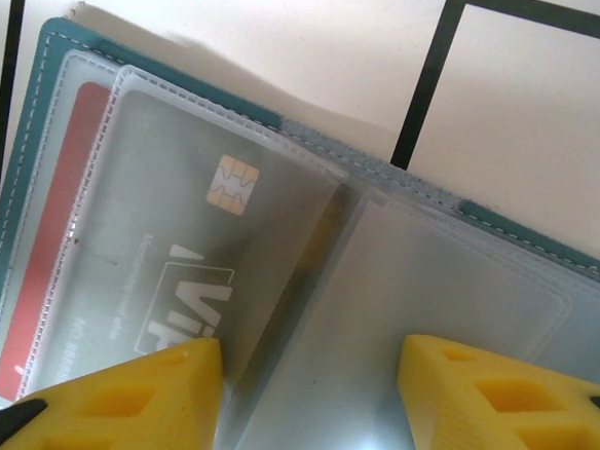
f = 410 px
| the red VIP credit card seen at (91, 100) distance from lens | 8 cm |
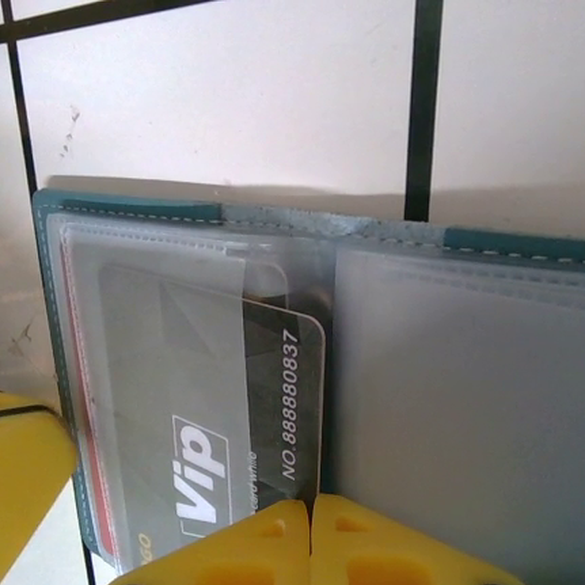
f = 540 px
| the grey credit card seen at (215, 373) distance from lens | 10 cm |
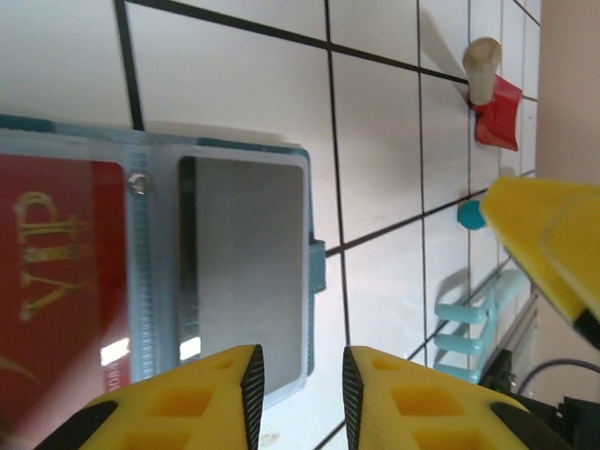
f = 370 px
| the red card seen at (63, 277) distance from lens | 9 cm |
